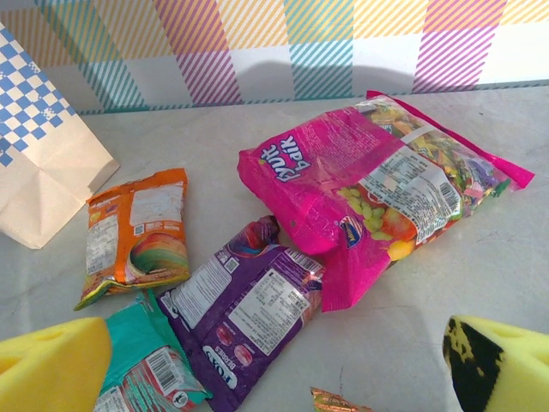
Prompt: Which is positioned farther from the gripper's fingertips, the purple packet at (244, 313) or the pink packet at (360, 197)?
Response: pink packet

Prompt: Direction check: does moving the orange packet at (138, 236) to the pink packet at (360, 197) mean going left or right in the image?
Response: right

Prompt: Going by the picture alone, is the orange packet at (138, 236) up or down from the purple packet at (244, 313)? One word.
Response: up

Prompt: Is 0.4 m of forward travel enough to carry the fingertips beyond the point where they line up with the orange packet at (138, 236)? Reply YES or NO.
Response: YES

